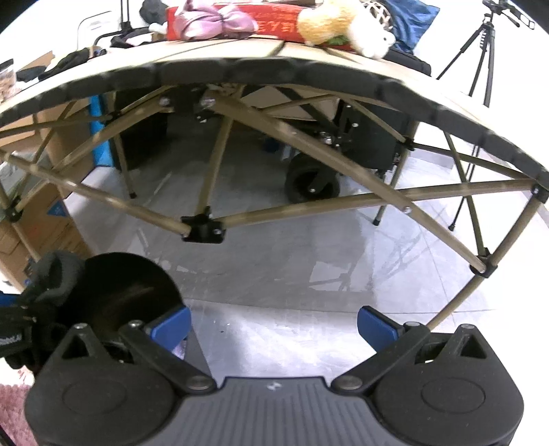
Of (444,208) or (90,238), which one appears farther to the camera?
(444,208)

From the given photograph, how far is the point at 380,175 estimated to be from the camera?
922 mm

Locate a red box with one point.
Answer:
(275, 20)

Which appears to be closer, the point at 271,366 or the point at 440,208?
the point at 271,366

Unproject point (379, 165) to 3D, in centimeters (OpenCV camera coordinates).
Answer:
(39.3, -31.1, 87.4)

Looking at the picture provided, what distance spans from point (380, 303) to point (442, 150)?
391 mm

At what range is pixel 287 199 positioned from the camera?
2.705ft

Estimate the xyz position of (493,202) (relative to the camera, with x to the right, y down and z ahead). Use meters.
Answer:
(1.246, -0.261, 1.047)

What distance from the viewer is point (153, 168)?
89.2cm

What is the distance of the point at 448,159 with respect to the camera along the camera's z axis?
3.959 ft

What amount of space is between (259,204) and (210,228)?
539 millimetres

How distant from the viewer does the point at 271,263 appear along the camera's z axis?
2.117 feet

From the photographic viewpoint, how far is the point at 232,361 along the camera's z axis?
472mm

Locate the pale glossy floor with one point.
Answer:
(291, 281)

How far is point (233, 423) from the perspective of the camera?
0.042m

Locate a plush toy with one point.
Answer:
(343, 24)

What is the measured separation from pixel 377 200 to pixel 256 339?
39.2 cm

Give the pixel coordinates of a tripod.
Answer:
(490, 60)

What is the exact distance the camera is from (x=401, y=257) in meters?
0.704

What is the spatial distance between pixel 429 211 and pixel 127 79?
1.061 meters

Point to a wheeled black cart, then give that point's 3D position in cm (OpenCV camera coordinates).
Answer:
[312, 185], at (10.5, -18.1, 71.8)

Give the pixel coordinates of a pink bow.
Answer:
(220, 20)

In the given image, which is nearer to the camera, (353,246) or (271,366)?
(271,366)
